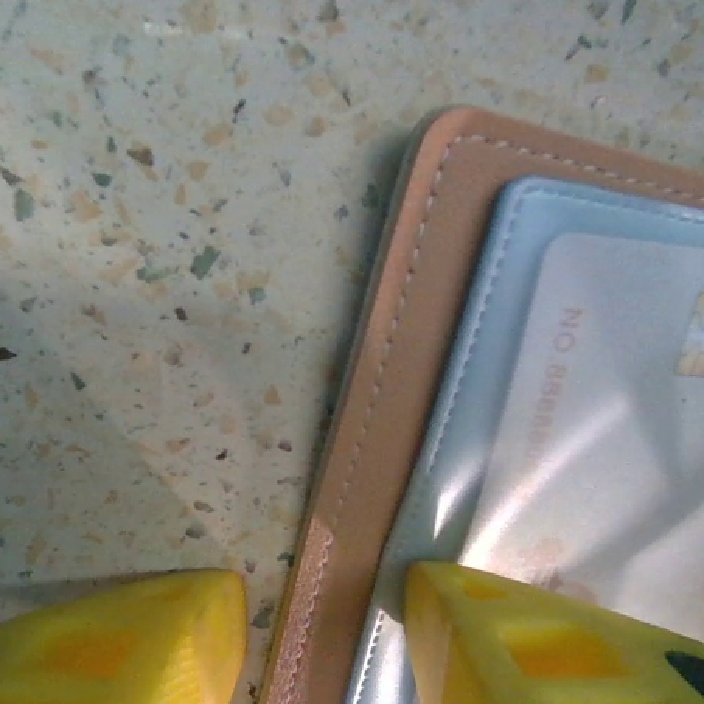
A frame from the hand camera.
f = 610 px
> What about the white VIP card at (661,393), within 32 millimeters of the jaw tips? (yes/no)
no
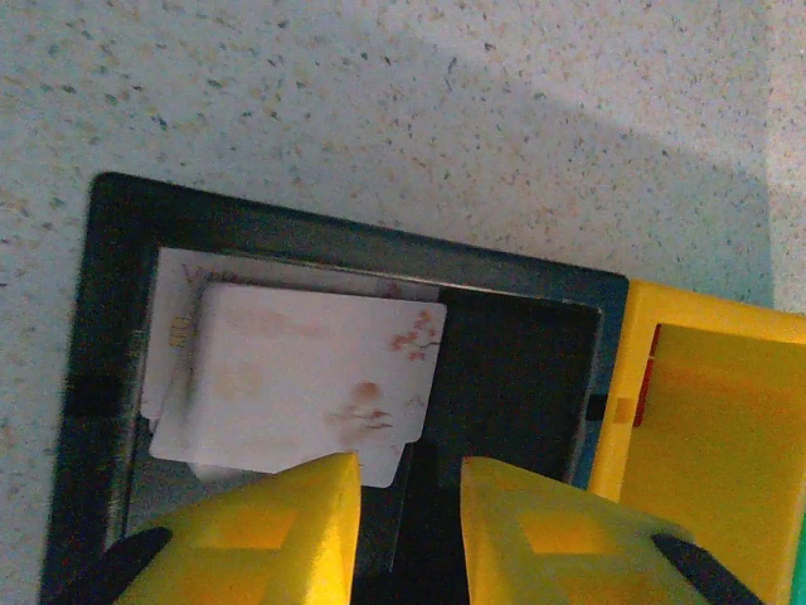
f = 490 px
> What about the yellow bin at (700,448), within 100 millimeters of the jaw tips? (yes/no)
no
